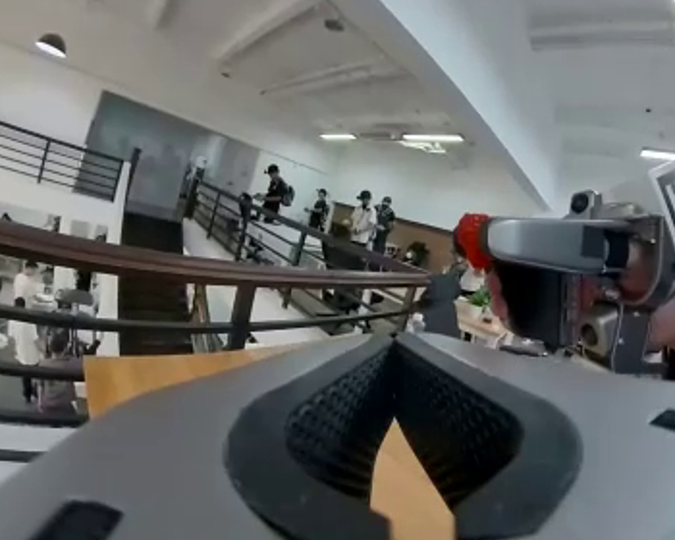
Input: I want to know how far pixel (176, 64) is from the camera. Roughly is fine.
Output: The depth of pixel (176, 64) is 3.8 meters.
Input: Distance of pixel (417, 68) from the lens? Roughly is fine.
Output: Looking through the camera, pixel (417, 68) is about 1.0 meters away.
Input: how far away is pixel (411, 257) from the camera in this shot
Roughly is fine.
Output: The scene depth at pixel (411, 257) is 4.9 meters.
